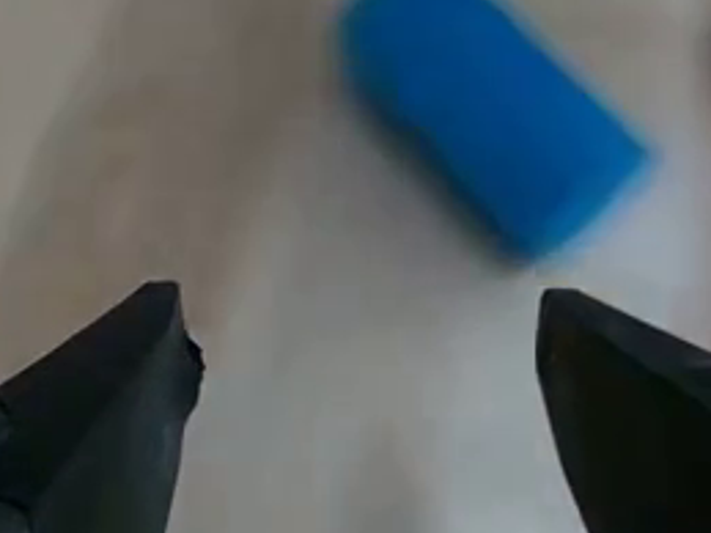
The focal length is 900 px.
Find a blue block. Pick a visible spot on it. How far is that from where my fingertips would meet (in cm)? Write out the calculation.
Where the fingertips would meet: at (369, 324), depth ~ 10.9 cm
Blue block: at (451, 70), depth ~ 17.2 cm
Forward = object depth - fingertip depth = 17.2 - 10.9 = 6.3 cm
Right of the fingertips ~ 2.2 cm
Down from the fingertips ~ -3.8 cm
Total distance = sqrt(forward**2 + right**2 + down**2) = sqrt(6.3**2 + 2.2**2 + (-3.8)**2) = 7.7 cm
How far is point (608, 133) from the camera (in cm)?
16.0
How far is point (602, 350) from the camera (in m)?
0.09
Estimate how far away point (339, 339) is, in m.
0.17
